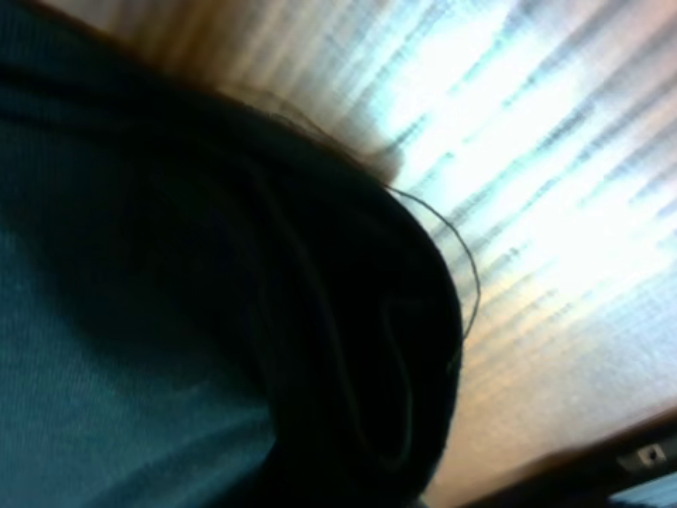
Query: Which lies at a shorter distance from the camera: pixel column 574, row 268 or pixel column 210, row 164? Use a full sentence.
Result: Of pixel column 574, row 268 and pixel column 210, row 164, the lower depth value goes to pixel column 210, row 164.
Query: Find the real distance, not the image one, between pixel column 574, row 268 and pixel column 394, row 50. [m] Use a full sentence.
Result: Going straight from pixel column 574, row 268 to pixel column 394, row 50 covers 0.073 m.
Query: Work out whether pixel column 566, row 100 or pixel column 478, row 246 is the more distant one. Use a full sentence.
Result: Seen from the camera, of pixel column 566, row 100 and pixel column 478, row 246 the further one is pixel column 478, row 246.
